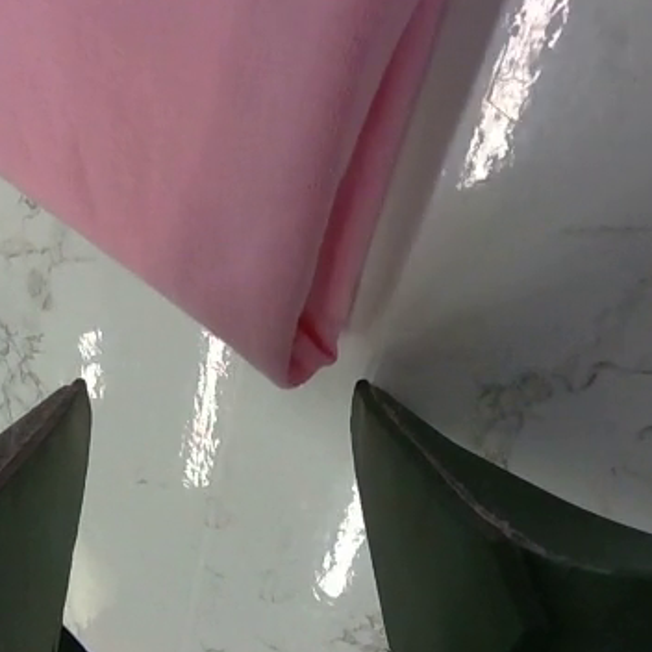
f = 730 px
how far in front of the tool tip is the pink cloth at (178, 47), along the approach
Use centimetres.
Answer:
4.4
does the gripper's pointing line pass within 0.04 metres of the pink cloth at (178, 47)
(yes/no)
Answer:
no
